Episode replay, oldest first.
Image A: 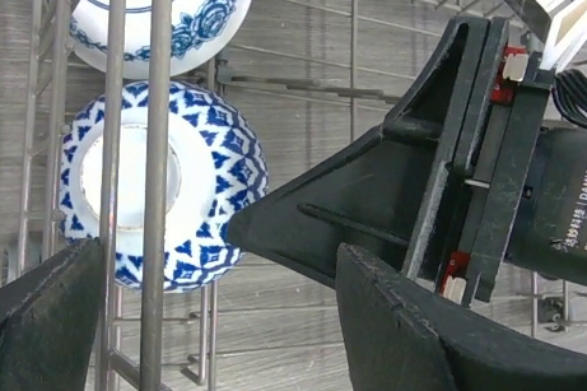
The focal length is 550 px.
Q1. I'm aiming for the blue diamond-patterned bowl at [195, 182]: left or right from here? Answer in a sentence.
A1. The lateral correction needed for the blue diamond-patterned bowl at [195, 182] is to the left.

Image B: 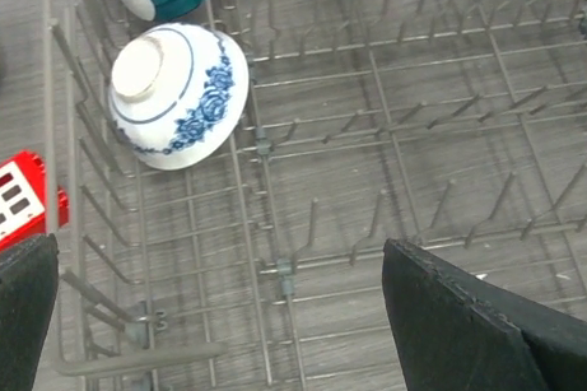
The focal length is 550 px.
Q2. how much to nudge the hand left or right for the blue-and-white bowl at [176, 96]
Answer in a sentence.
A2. Compared with the fingertips, the blue-and-white bowl at [176, 96] sits off to the side by 1.3 inches left.

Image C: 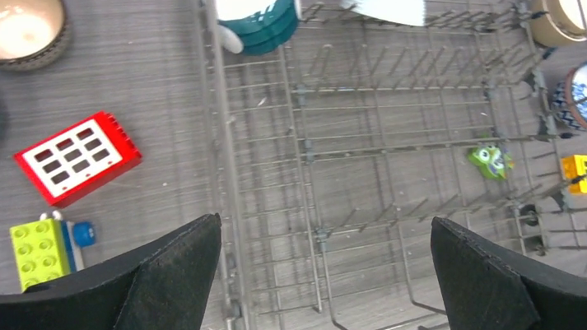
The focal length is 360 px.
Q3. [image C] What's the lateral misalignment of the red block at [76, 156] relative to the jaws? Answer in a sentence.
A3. The TCP must translate sideways to align with the red block at [76, 156], by 10.6 inches left.

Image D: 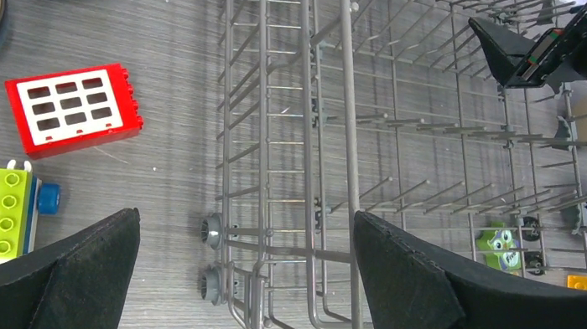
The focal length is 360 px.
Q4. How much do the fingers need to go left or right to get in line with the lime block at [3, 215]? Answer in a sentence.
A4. The left-right offset of the lime block at [3, 215] with respect to the end effector is 6.8 inches left.

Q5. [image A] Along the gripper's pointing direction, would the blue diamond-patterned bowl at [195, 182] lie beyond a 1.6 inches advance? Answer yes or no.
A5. Yes.

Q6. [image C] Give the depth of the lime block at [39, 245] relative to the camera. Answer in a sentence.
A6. Measured from the camera, the lime block at [39, 245] is 12.6 inches away.

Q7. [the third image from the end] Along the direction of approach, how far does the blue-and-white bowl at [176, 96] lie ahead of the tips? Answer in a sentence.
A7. The remaining forward travel before the fingers are even with the blue-and-white bowl at [176, 96] is 8.3 inches.

